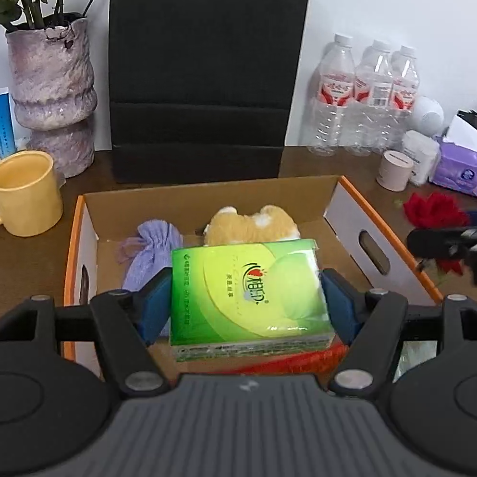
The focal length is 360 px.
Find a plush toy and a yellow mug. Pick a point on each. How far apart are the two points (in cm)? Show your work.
Plush toy: pixel (270, 226), depth ≈ 38.7 cm
Yellow mug: pixel (30, 204), depth ≈ 37.8 cm
Difference in the image plane ≈ 29.0 cm
Depth difference = 38.7 − 37.8 = 0.9 cm
Total distance = √(difference in the image plane² + depth difference²) = √(29.0² + 0.9²) = 29.0 cm
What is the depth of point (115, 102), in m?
0.450
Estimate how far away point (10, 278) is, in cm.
33.9
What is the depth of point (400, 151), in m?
0.616
